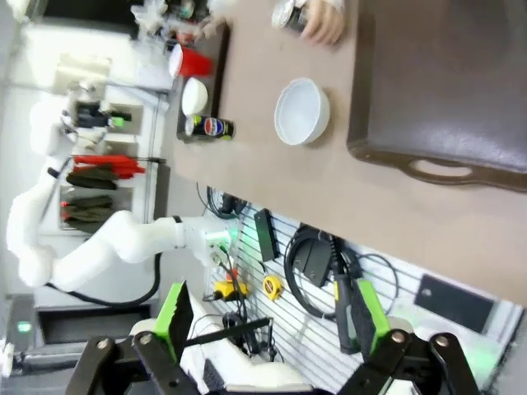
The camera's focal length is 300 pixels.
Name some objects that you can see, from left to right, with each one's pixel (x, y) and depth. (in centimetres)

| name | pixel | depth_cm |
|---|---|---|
| red cloth | [125, 167] | 379.6 |
| red cup | [184, 62] | 77.1 |
| white bowl | [194, 95] | 80.9 |
| black soda can | [200, 127] | 68.1 |
| brown plastic tray | [215, 47] | 80.7 |
| yellow tape measure | [272, 287] | 81.6 |
| black soda can | [291, 16] | 38.7 |
| white bowl | [302, 112] | 52.4 |
| brown plastic tray | [440, 92] | 31.6 |

